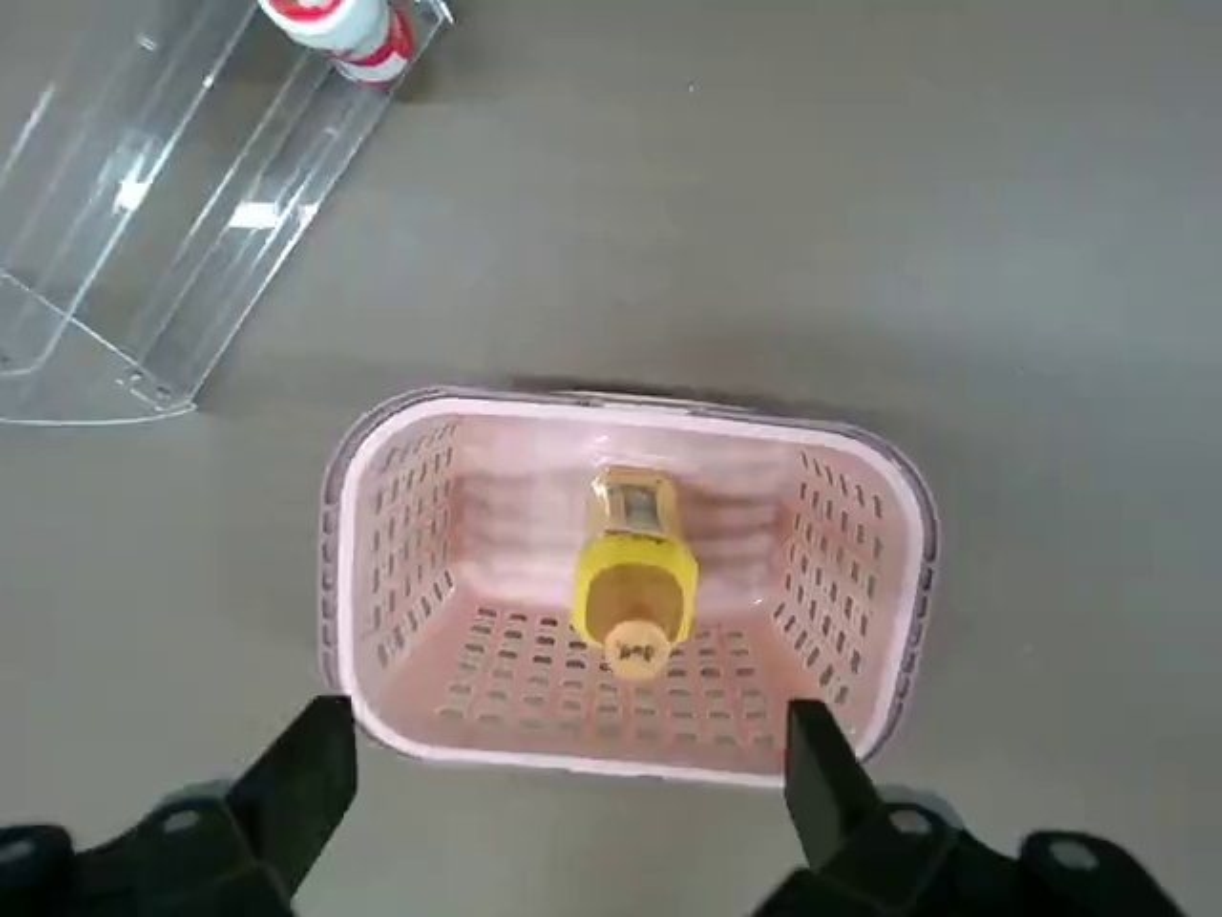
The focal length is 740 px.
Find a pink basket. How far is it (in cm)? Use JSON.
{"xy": [382, 574], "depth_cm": 40.8}
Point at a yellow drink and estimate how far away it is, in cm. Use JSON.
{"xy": [627, 574], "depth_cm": 35.1}
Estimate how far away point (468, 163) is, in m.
0.48
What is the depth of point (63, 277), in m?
0.49
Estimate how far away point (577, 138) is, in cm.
47.9
